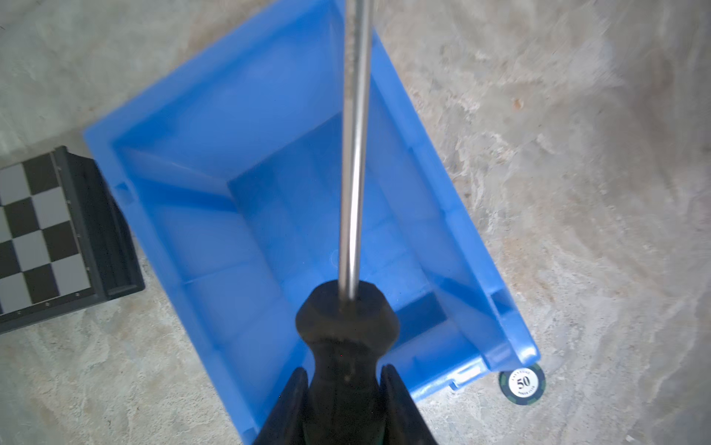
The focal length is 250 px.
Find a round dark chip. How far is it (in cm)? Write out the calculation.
Pixel: (522, 382)
Edge pixels: (501, 391), (545, 381)
Size in the image = √((545 − 501)² + (391 − 381)²) = 45 px
True size ≈ 4.0 cm
Distance from the camera = focal length × true size ÷ size in the image = 250 × 4.0 ÷ 45 = 22.2 cm
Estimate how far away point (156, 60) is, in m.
0.235
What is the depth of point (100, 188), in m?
0.222
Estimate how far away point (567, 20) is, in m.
0.211
